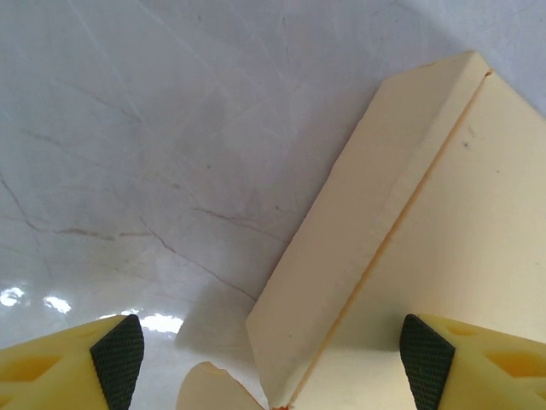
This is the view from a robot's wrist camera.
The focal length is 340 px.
Between pixel (152, 330) and pixel (376, 172), the one that lies farther from the camera is pixel (152, 330).
Comparing how far pixel (78, 67) and pixel (299, 242) are from the camera, the farther is pixel (299, 242).
The camera's distance to pixel (308, 53) comes out to 0.110 m.
Looking through the camera, pixel (196, 107) is about 0.105 m away.
From the lens, pixel (316, 54) is about 0.111 m away.
